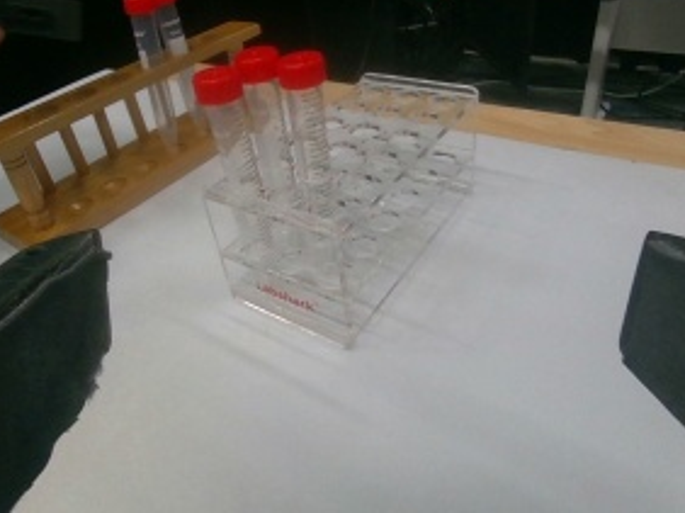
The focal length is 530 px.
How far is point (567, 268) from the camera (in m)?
0.283
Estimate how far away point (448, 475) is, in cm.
20.2
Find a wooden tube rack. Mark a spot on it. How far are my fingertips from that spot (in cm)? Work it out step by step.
Where the fingertips would meet: at (351, 251), depth ≈ 11.2 cm
Wooden tube rack: at (74, 203), depth ≈ 37.8 cm
Forward = object depth - fingertip depth = 37.8 - 11.2 = 26.6 cm
Right of the fingertips ≈ -17.8 cm
Down from the fingertips ≈ -1.9 cm
Total distance = √(forward² + right² + down²) = √(26.6² + (-17.8)² + (-1.9)²) = 32.1 cm
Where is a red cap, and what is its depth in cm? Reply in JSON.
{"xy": [302, 64], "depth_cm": 22.4}
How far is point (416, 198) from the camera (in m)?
0.306
